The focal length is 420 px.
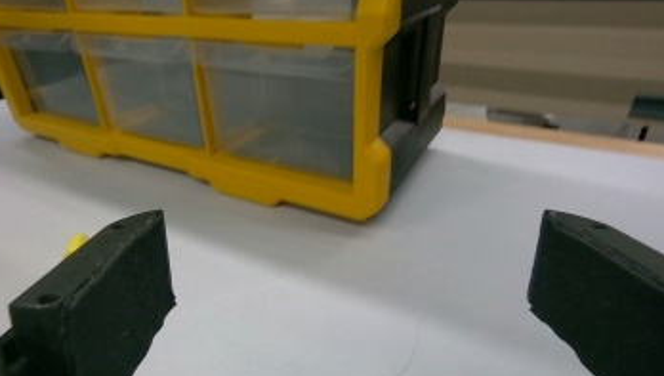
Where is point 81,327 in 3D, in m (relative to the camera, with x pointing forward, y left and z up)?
(0.060, 0.038, -0.021)

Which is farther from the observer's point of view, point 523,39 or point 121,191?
point 523,39

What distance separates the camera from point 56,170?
33.7 centimetres

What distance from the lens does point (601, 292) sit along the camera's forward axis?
0.08 meters

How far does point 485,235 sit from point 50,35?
14.00 inches

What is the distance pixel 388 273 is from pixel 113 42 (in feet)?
0.81

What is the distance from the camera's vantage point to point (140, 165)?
0.34 meters

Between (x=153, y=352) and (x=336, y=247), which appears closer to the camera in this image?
(x=153, y=352)

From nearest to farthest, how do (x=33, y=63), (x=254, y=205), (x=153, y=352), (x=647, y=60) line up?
(x=153, y=352), (x=254, y=205), (x=33, y=63), (x=647, y=60)

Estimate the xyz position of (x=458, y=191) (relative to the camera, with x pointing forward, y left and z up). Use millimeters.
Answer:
(300, -90, -3)

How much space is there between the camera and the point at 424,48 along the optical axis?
0.866 feet

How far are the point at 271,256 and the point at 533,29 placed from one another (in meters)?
1.31

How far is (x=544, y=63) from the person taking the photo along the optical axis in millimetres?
1291

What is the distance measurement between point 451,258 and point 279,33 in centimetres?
15.5

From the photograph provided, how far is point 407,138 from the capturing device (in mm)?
269

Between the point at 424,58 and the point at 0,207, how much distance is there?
0.31 meters

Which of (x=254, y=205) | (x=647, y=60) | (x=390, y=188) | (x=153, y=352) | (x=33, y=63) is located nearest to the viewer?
(x=153, y=352)

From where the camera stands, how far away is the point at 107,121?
34.5cm

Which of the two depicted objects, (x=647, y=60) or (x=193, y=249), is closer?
(x=193, y=249)

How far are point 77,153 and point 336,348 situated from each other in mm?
321

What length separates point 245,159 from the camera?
28.9 cm

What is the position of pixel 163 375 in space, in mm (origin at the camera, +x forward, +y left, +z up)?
(164, 70, -77)

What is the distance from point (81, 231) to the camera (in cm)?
25.7
